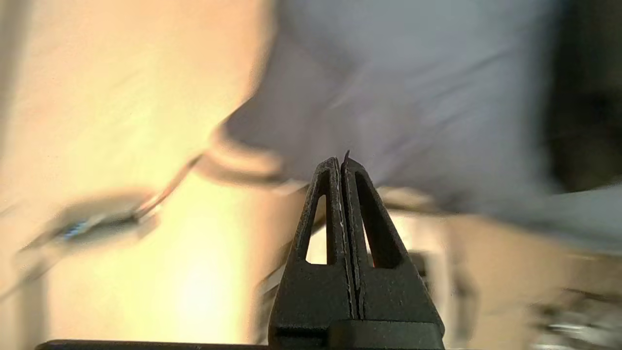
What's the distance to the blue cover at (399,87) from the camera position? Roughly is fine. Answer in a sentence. It's roughly 399 mm from the lens.
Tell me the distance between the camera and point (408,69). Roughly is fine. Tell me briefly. Maybe 398 mm.
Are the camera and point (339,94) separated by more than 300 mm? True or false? True
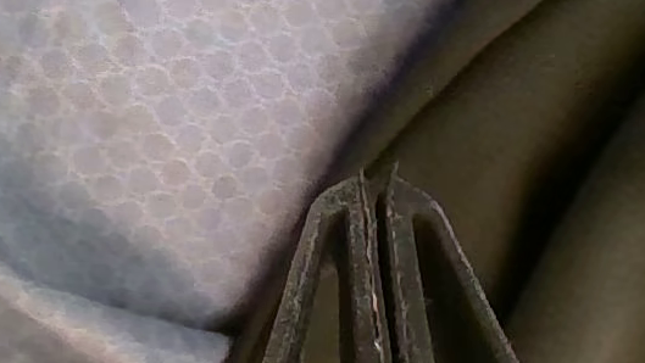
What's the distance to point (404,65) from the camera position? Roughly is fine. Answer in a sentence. It's roughly 197 mm from the lens.
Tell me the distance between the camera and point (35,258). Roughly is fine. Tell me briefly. Maybe 180 mm.
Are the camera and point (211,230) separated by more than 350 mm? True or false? False
